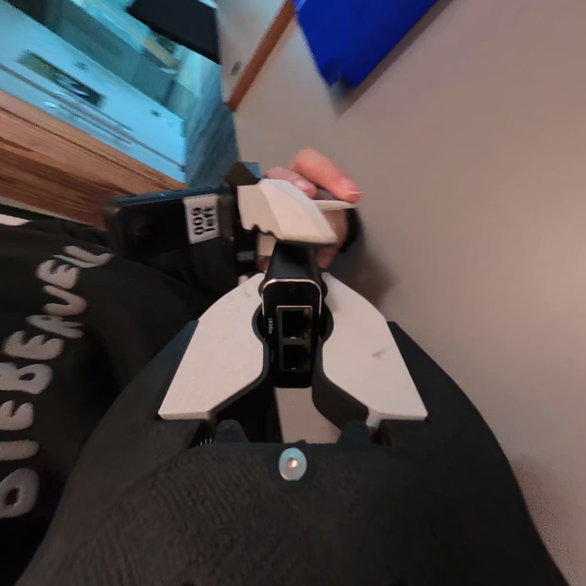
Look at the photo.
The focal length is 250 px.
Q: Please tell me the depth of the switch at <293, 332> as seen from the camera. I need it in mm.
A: About 92 millimeters
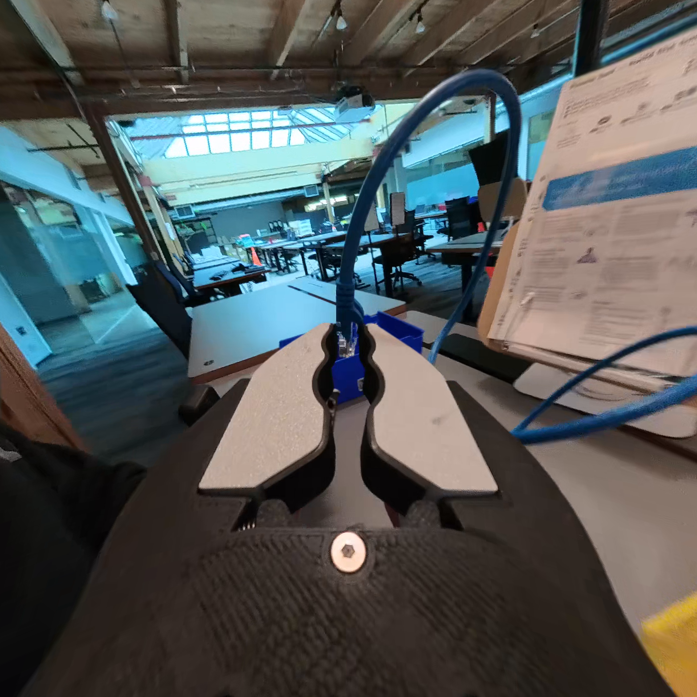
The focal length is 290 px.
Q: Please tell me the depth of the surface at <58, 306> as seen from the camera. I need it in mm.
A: About 4512 millimeters
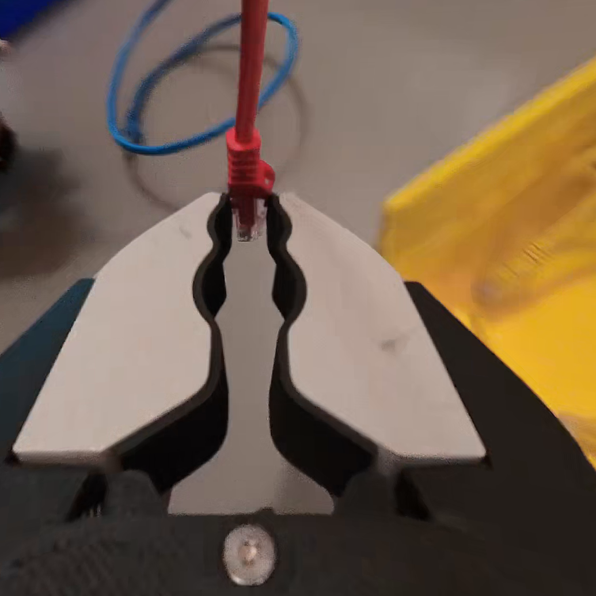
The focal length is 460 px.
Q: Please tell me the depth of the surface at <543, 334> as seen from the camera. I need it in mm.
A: About 267 millimeters
